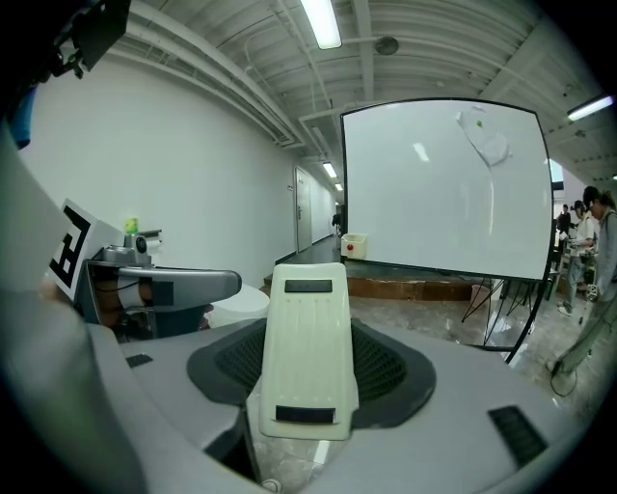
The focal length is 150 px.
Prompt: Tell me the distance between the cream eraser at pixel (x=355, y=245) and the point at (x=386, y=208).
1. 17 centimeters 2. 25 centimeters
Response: 2.

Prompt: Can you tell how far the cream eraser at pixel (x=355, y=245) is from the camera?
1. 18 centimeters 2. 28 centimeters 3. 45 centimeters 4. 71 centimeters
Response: 4.

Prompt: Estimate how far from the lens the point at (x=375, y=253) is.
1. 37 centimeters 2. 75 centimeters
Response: 2.

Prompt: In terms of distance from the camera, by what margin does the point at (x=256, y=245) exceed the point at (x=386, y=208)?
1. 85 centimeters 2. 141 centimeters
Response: 2.

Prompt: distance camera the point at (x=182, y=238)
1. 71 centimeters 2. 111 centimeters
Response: 2.

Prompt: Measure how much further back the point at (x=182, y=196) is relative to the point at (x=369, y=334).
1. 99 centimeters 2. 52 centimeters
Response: 1.

